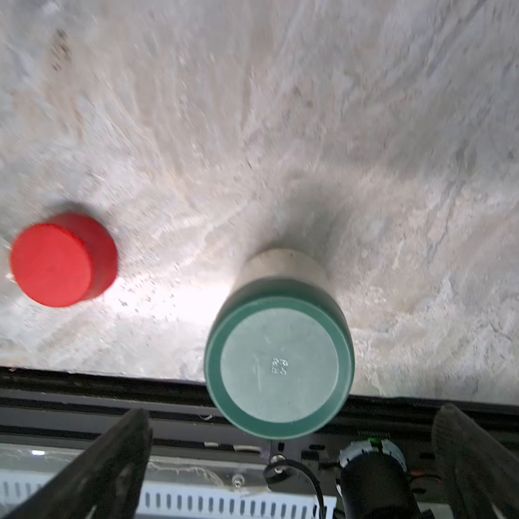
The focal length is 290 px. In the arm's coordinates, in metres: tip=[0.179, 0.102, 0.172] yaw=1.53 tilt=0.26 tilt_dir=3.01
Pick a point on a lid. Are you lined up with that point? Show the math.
Lid: at (279, 363)
Where the gripper would land: (285, 338)
Error right in the picture ≈ -0.003 m
Error up in the picture ≈ -0.013 m
Picture right, in the arm's axes = (cos(yaw), sin(yaw)) = (cos(1.53), sin(1.53)) = (0.041, 0.999)
Picture up, in the arm's axes = (-sin(yaw), cos(yaw)) = (-0.999, 0.041)
Move = error right · picture right + error up · picture up = -0.003 · (0.041, 0.999) + (-0.013) · (-0.999, 0.041) = (0.013, -0.004) m
Goal = tip + move = (0.179, 0.102) + (0.013, -0.004) = (0.192, 0.098) m
Length of the move = √(0.013² + (-0.004)²) = 0.014 m
Lined up (within 0.02 m)? 0.014 < 0.02, so yes
